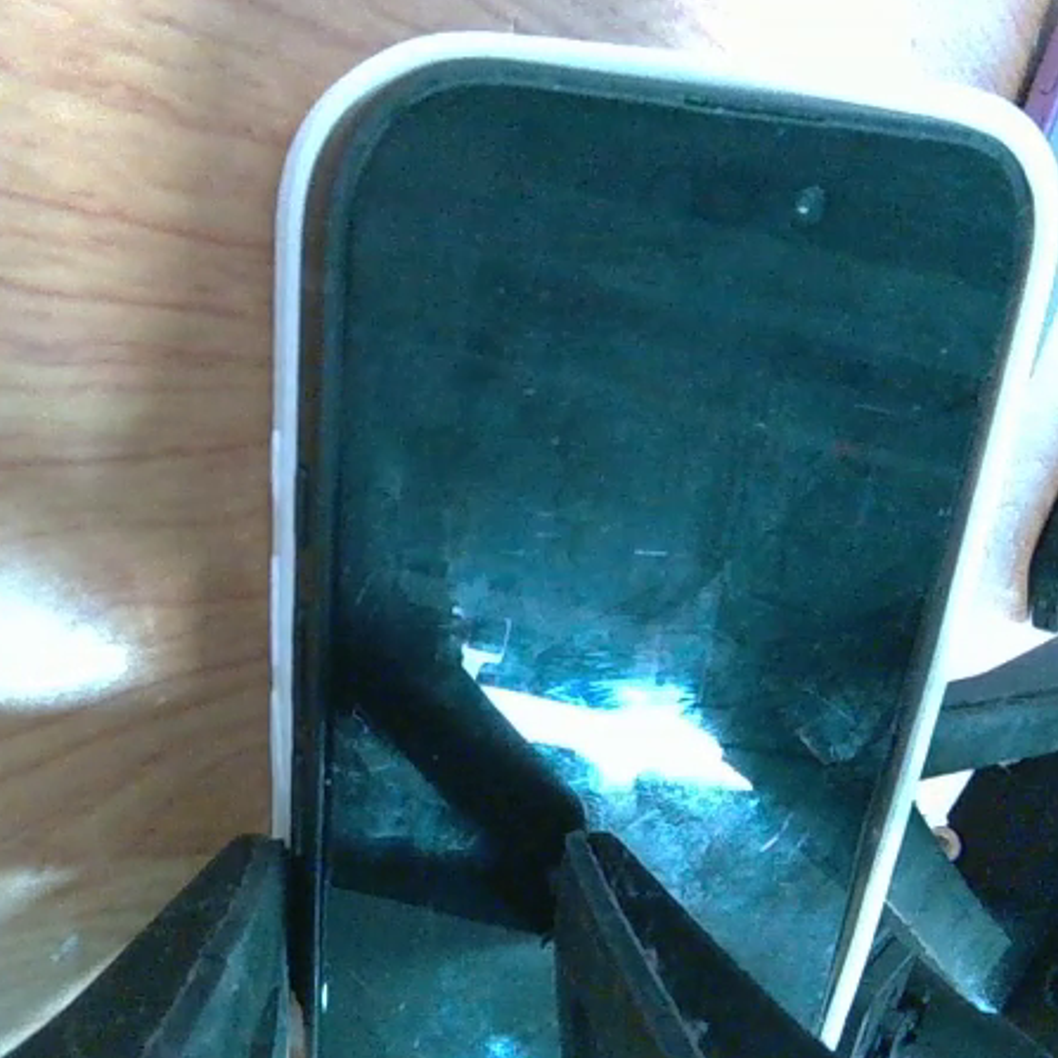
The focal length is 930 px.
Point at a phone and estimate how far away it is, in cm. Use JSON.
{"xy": [659, 337], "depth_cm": 8.6}
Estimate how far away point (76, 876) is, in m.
0.09
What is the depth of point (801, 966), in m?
0.11
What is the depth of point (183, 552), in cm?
8.4
